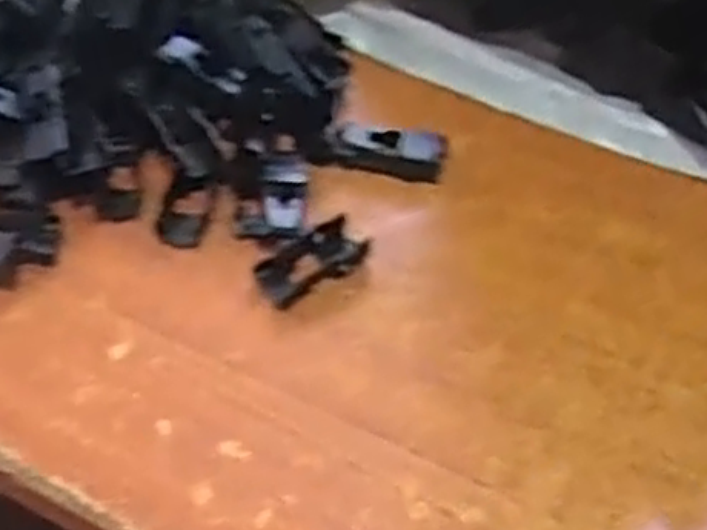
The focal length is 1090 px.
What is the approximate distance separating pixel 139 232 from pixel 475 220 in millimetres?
162

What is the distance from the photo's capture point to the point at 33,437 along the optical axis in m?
0.453

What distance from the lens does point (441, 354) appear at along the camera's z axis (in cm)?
48.4

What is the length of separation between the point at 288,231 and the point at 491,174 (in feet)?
0.355

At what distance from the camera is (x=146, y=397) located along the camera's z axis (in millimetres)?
467

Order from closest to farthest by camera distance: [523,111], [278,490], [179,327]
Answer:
1. [278,490]
2. [179,327]
3. [523,111]

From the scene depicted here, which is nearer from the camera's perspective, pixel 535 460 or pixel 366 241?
pixel 535 460

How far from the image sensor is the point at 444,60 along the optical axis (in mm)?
591

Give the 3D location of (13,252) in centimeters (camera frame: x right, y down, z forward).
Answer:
(-15.5, -0.6, 49.4)

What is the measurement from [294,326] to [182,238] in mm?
73

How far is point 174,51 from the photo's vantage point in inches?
21.41

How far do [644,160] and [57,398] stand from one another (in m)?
0.308

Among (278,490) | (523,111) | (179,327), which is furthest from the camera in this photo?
(523,111)

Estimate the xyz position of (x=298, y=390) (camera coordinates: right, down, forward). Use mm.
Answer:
(-24, 54, 470)

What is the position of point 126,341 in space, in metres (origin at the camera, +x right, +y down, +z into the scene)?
(-0.101, 0.034, 0.485)

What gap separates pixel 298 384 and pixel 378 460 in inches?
1.95

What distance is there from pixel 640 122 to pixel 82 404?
0.305 m

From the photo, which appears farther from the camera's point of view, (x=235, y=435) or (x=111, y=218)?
(x=111, y=218)

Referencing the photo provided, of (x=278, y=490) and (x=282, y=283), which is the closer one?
(x=278, y=490)

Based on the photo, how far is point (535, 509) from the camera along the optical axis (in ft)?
1.436

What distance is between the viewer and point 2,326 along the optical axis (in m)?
0.487

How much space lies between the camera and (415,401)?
0.469 m

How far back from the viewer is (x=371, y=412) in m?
0.464
